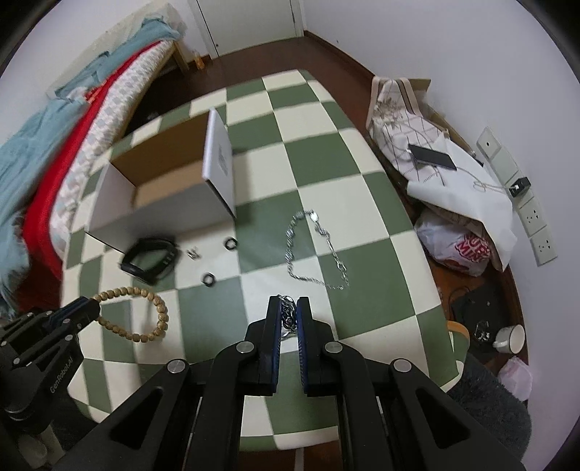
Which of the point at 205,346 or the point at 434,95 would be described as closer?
the point at 205,346

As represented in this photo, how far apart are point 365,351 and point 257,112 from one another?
34.9cm

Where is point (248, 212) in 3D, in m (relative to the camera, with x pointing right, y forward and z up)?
(-0.043, 0.236, 0.036)

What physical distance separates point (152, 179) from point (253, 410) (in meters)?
0.33

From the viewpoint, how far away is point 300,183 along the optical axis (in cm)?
24.1

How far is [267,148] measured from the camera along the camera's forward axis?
269mm

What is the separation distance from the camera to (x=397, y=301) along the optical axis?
181mm

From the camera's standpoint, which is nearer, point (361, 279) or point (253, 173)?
point (361, 279)

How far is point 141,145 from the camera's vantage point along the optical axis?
0.751ft

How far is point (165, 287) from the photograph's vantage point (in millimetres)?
219

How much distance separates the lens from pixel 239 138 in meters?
0.29

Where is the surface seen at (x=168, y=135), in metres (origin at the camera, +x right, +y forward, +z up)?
(-0.153, 0.230, 0.141)

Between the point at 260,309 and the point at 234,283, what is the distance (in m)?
0.04

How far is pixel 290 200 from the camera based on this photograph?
0.23 metres

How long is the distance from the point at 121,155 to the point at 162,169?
7.1 centimetres

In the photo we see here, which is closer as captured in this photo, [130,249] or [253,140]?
[130,249]

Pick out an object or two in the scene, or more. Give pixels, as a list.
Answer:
- thin silver necklace [315, 250]
- thick silver chain [288, 313]

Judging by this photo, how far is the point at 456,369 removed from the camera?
0.480ft
